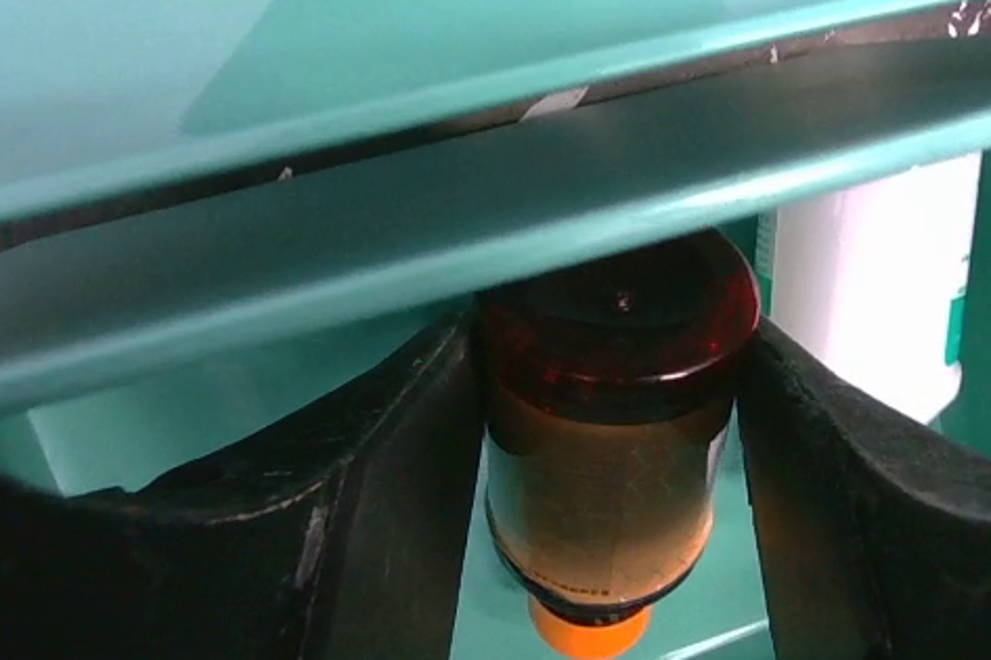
Input: With pixel columns counted from the left edge, is the white bottle located at (866, 265)'s column minus the centre column positive or negative?
A) negative B) positive
Output: B
Input: After turning the image a quarter turn counterclockwise, would the white bottle located at (866, 265) sit below or above the orange cap located at (577, 642)?
A) below B) above
Output: B
Input: In a coordinate system for this image where y increases upward, would the orange cap located at (577, 642) get a lower y value than the white bottle located at (866, 265)?
A) yes B) no
Output: A
